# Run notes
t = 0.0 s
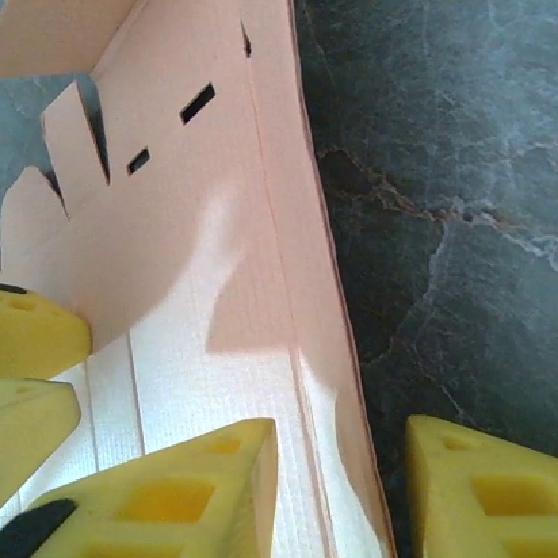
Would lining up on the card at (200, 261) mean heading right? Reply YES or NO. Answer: NO
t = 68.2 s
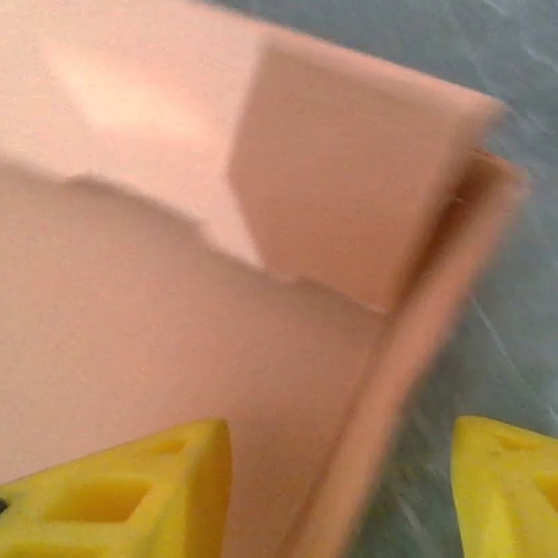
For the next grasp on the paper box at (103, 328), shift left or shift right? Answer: Left
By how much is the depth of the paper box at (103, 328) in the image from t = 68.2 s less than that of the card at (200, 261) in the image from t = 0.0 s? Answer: 0.058 m
